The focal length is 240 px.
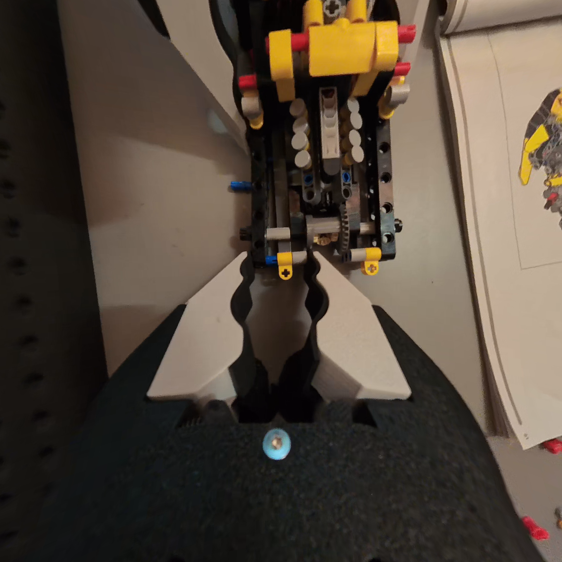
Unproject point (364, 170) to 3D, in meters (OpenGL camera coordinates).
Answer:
(0.050, 0.066, -0.141)

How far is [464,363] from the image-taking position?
157mm

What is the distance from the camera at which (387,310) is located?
0.156m

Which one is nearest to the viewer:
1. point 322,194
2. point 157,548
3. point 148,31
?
point 157,548

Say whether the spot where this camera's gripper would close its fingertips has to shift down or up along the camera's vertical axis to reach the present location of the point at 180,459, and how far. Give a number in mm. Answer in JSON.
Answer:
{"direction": "down", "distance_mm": 51}

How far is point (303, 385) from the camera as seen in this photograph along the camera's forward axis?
14.8 cm

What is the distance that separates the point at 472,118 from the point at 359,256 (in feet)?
0.394

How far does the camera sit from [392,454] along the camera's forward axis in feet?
0.157

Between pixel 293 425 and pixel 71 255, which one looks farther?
pixel 71 255

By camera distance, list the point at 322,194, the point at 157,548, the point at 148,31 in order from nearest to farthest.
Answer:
1. the point at 157,548
2. the point at 322,194
3. the point at 148,31

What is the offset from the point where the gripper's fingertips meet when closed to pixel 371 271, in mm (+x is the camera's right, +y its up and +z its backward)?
(52, -10, 18)

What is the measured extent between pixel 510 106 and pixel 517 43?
38 millimetres

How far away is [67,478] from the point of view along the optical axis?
0.159ft

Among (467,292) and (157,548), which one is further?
(467,292)

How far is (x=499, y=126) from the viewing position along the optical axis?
0.490 feet

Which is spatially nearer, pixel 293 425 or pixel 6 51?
pixel 293 425

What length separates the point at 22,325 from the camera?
0.132 metres

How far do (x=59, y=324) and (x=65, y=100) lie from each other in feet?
0.453

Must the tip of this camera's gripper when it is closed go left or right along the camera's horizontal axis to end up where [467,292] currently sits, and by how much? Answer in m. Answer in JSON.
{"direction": "right", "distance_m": 0.124}

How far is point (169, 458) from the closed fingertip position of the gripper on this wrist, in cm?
11.9

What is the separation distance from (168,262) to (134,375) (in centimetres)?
9.9

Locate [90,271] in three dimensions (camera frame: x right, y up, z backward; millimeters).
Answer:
(-122, 6, -151)

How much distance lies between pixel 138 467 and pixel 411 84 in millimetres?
223

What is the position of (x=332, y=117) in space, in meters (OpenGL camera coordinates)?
(0.024, 0.075, -0.108)

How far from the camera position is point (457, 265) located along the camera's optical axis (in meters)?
0.155

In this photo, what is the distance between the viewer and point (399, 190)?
0.504 ft

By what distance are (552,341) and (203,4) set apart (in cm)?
25.9
